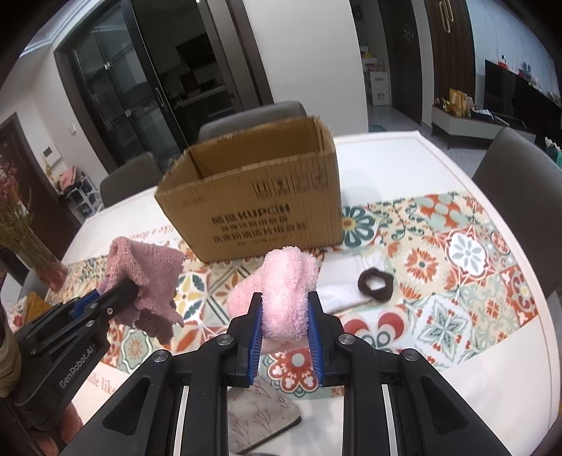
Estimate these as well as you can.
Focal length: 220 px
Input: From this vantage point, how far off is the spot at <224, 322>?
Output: 0.271 m.
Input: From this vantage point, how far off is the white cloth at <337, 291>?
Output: 0.262 m.
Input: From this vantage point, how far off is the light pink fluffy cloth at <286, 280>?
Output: 0.107 m.
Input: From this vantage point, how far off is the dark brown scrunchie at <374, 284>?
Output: 0.252 m.
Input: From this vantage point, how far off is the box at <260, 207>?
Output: 0.252 m.
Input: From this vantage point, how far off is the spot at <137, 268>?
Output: 0.139 m.
